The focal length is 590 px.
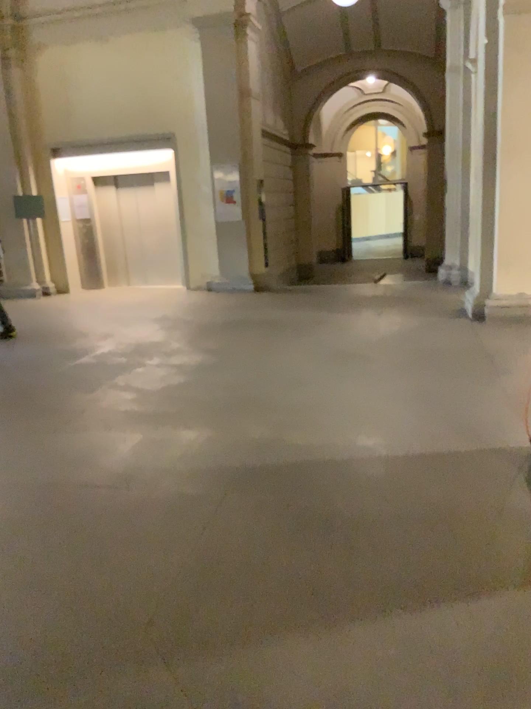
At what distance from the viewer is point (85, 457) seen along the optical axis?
361 cm

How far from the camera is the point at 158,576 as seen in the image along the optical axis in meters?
2.39

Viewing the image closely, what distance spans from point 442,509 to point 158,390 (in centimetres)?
268

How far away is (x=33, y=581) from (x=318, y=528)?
121 cm

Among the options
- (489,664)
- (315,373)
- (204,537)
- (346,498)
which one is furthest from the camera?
(315,373)

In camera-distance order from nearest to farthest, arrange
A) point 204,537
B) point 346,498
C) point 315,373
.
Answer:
point 204,537 < point 346,498 < point 315,373

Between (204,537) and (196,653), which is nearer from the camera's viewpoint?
(196,653)

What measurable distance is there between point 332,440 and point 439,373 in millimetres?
1529

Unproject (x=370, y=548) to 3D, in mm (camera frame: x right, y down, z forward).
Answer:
(446, 846, 2484)

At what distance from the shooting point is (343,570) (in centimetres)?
235

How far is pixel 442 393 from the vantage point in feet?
14.3

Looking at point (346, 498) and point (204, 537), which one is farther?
point (346, 498)

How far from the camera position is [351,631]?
2.02 metres

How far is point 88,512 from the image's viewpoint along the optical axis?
2939 mm

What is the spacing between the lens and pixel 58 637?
207cm

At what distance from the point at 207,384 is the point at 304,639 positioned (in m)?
3.00

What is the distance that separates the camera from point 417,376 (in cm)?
473

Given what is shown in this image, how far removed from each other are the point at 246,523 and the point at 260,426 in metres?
1.22

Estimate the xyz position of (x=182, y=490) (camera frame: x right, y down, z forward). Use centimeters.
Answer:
(-43, 76, 312)

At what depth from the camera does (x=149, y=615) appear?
2.16m

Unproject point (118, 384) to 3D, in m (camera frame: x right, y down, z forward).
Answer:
(-1.22, 0.32, 4.98)

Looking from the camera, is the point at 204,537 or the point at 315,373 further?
the point at 315,373

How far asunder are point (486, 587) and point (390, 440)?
1.43 m
